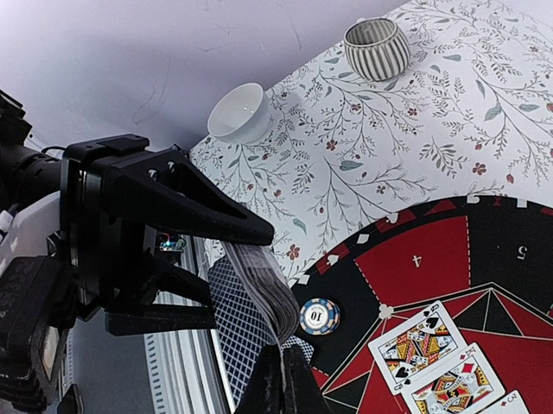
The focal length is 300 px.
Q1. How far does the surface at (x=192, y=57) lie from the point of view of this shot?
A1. 0.530 m

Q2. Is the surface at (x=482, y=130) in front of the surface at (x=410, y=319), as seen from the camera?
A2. no

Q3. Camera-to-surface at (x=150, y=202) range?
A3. 0.114 m

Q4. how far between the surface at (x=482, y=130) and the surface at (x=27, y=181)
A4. 0.437 m

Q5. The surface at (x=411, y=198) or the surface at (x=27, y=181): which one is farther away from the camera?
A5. the surface at (x=411, y=198)

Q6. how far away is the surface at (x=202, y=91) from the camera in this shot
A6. 0.595 m

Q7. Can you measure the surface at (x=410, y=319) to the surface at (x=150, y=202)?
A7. 0.257 m

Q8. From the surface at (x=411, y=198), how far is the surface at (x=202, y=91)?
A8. 0.487 m

